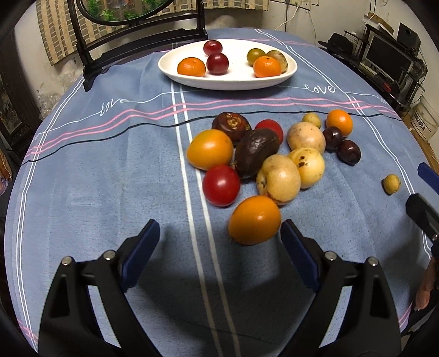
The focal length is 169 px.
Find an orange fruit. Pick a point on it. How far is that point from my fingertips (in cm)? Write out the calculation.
Where the fingertips would meet: pixel (218, 217), depth ≈ 13.1 cm
Orange fruit: pixel (254, 220), depth ≈ 10.4 cm
Ahead = object depth − fingertip depth = 10.4 − 13.1 = -2.7 cm
Right of the fingertips ≈ 2.3 cm
Down from the fingertips ≈ -0.5 cm
Total distance = √(ahead² + right² + down²) = √((-2.7)² + 2.3² + (-0.5)²) = 3.6 cm
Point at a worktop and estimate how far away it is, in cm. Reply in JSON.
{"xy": [96, 179], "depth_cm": 15.4}
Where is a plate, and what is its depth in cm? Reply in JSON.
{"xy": [228, 82], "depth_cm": 19.1}
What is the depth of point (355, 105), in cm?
21.7
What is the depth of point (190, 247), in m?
0.120
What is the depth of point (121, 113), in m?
0.204
